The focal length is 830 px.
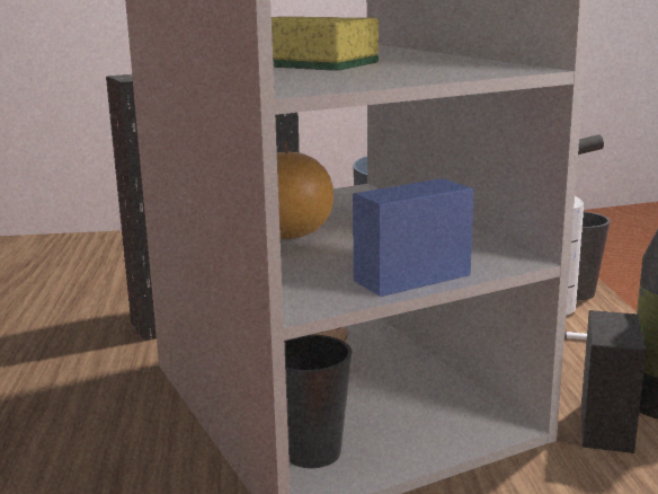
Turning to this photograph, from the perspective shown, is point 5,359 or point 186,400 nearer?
point 186,400

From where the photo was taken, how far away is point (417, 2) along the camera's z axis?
0.764 m

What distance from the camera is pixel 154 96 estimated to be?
0.701m

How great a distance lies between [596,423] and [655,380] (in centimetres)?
8.2

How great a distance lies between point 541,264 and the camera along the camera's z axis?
0.652 meters

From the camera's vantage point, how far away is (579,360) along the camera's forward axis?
0.843m

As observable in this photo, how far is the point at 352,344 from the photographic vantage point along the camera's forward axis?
868 millimetres

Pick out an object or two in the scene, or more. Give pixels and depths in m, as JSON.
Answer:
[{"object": "cup", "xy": [316, 398], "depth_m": 0.628}, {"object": "box", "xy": [411, 236], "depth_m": 0.593}]

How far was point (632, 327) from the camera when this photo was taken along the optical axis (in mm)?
691

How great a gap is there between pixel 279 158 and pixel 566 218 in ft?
0.782

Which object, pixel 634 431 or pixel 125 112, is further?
pixel 125 112

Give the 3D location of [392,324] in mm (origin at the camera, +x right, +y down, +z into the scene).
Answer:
(70, 84, 907)

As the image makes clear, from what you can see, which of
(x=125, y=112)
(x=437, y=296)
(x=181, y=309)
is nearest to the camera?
(x=437, y=296)

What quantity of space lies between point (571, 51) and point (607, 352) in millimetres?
238

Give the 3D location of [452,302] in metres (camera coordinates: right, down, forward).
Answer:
(0.118, 0.053, 0.795)

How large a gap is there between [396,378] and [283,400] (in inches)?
9.94

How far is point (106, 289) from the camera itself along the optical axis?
1058 millimetres

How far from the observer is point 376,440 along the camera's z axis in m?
0.692
